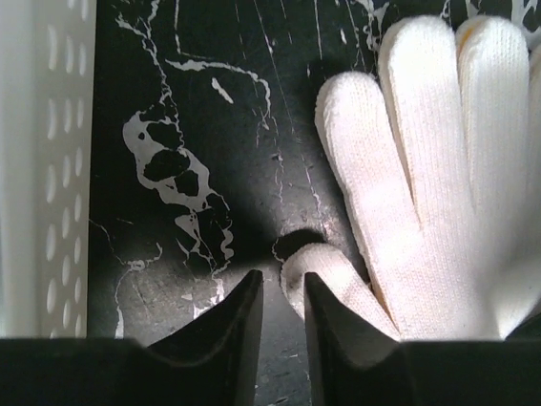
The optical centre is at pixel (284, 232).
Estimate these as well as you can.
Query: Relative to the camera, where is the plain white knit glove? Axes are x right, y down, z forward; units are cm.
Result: 7.1, -3.1, 15.9
